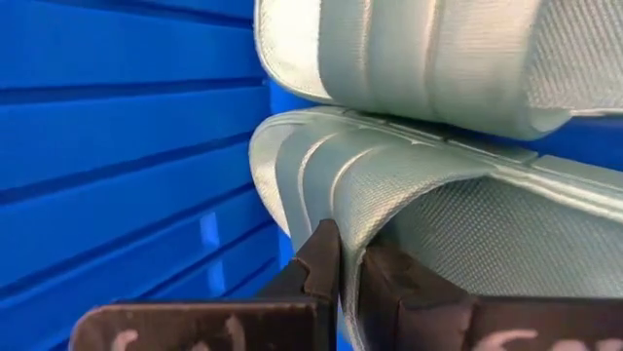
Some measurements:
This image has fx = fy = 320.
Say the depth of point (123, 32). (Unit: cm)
12.7 centimetres.
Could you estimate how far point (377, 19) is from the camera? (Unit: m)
0.105 metres.
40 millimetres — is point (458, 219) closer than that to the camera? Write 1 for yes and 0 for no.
0
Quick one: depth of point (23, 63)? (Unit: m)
0.103 metres.
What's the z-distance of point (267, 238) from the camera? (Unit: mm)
224 millimetres.
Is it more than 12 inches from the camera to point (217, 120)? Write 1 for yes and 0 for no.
0
